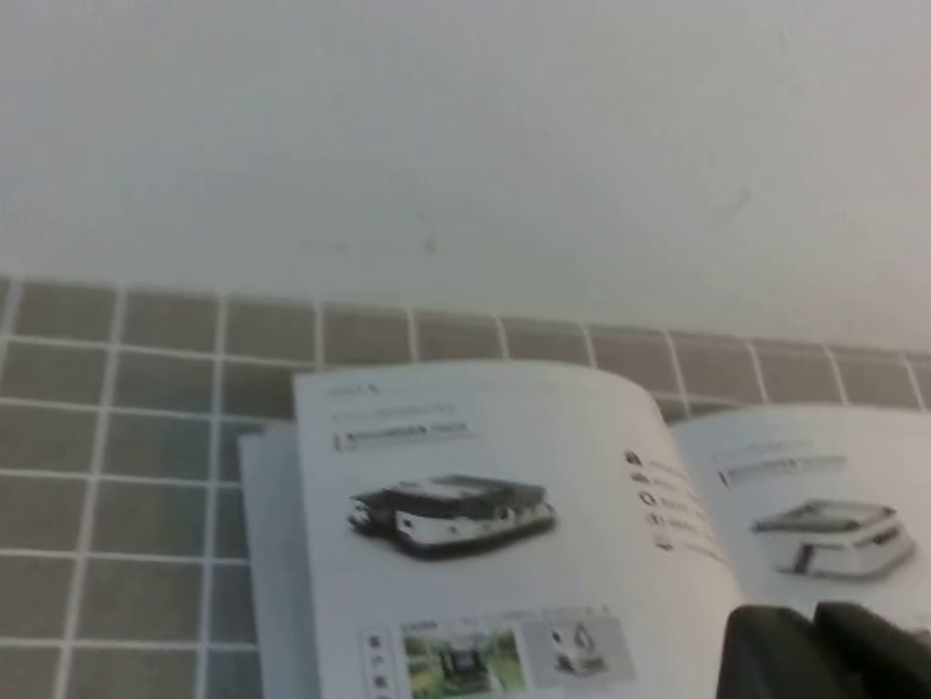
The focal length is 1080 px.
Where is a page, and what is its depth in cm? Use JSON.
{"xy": [526, 594], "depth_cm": 43.0}
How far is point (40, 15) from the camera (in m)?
0.411
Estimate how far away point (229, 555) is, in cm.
44.9
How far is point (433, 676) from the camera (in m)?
0.397
